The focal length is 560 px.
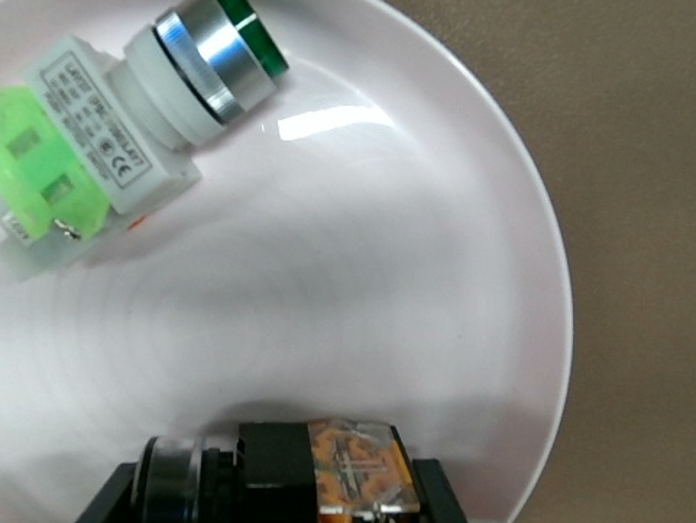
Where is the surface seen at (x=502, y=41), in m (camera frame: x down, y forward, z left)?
(-0.055, 0.144, -0.039)

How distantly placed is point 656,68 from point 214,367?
0.456ft

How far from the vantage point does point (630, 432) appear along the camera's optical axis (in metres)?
0.161

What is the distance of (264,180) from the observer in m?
0.146

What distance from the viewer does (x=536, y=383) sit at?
14.4 centimetres

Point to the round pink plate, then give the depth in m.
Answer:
(486, 260), 0.148 m

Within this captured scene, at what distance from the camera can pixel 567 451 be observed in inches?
6.38

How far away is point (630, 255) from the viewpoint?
153 mm

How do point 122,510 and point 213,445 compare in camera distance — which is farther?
point 213,445

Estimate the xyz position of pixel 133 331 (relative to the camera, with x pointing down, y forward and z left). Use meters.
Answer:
(0.019, 0.153, 0.060)

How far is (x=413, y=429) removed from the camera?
0.520ft

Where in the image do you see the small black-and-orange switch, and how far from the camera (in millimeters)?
(285, 499), 123 millimeters

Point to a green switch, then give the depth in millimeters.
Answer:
[126,129], 116 millimeters

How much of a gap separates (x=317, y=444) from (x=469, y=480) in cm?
4.5

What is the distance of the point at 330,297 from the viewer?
0.152m

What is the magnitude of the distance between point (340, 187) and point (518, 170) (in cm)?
4.4

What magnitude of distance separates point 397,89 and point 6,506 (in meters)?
0.160

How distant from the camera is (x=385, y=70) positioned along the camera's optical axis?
136 mm

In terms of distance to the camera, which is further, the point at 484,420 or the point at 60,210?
the point at 484,420
